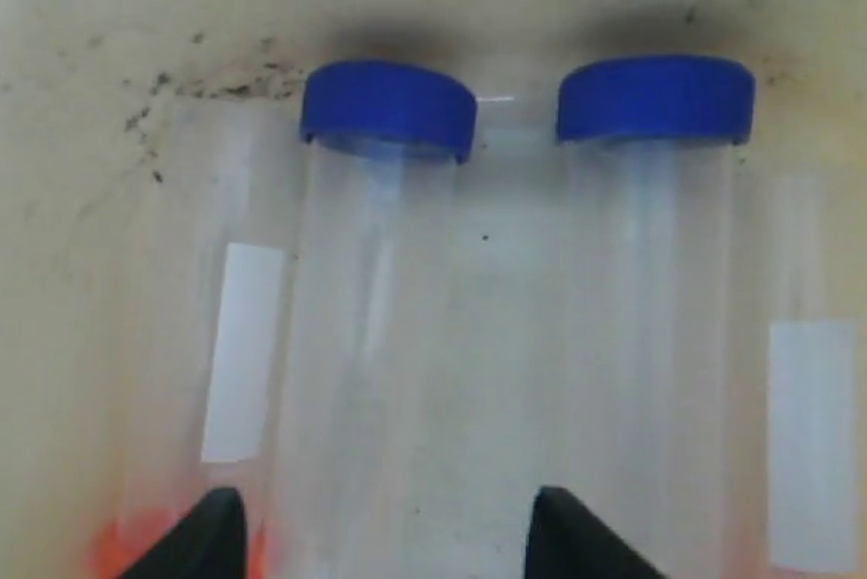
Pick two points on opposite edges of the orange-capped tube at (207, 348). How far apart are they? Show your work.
Actual size ≈ 3.3 cm
Endpoints: (129, 341), (282, 356)
Apparent size = √((282 − 129)² + (356 − 341)²) = 154 px
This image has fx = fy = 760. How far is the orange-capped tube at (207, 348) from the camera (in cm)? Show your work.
Depth = focal length × actual size ÷ apparent size = 760 × 3.3 ÷ 154 = 16.3 cm
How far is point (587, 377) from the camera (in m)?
0.16
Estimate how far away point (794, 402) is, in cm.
14.4
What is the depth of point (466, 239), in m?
0.16
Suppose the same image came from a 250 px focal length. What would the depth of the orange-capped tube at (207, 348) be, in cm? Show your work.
Depth = focal length × actual size ÷ apparent size = 250 × 3.3 ÷ 154 = 5.4 cm
